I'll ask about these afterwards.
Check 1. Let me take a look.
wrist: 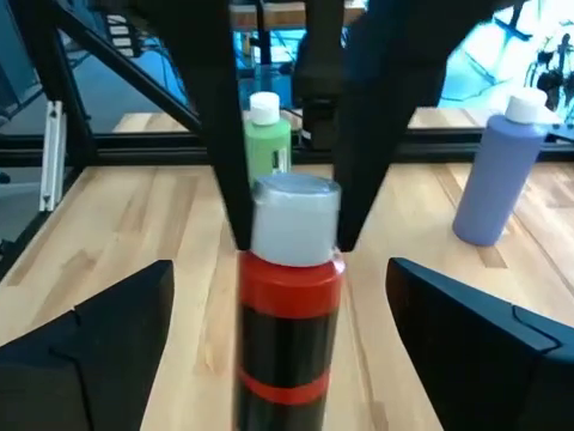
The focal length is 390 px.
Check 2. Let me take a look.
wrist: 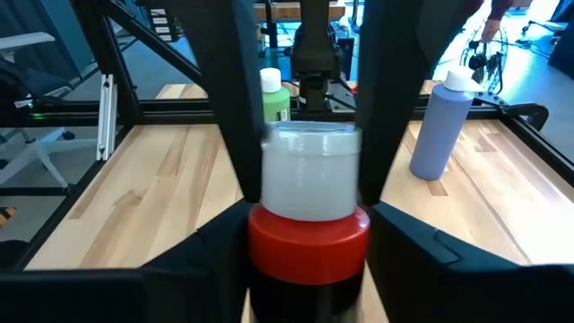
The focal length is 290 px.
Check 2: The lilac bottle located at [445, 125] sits 38.4 centimetres from the camera.
